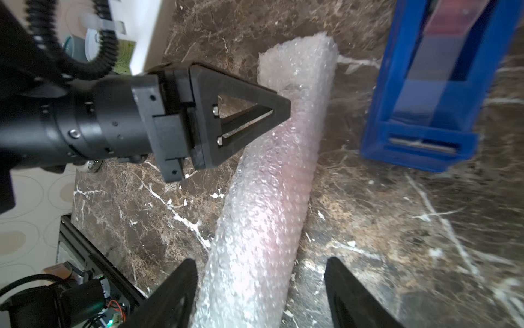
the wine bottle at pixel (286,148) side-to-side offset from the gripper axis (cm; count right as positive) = +2.1
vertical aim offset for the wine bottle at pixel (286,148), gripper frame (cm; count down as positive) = -2.6
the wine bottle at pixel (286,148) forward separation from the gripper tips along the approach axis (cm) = 8.8
